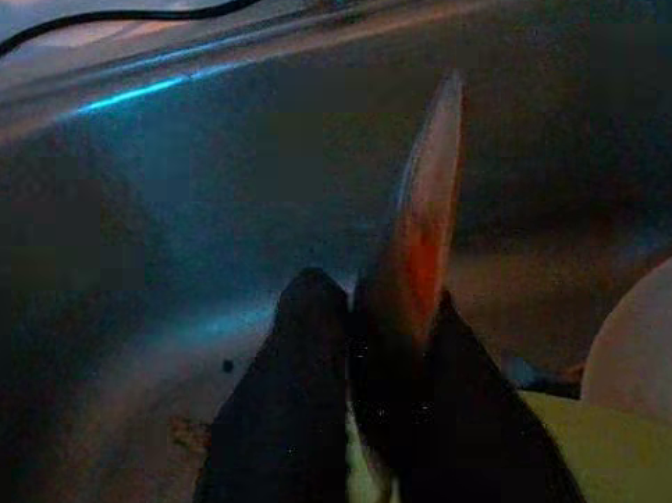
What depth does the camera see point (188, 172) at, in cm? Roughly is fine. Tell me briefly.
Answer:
The estimated depth of point (188, 172) from the camera is 29 cm.
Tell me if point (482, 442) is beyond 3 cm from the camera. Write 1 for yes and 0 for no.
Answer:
1
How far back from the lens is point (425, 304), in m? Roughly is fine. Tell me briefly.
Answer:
The distance from the camera to point (425, 304) is 0.07 m.
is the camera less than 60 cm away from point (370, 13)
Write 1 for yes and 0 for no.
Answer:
1
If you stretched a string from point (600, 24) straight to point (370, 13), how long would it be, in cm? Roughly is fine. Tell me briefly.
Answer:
Straight-line distance, point (600, 24) to point (370, 13): 11 cm.
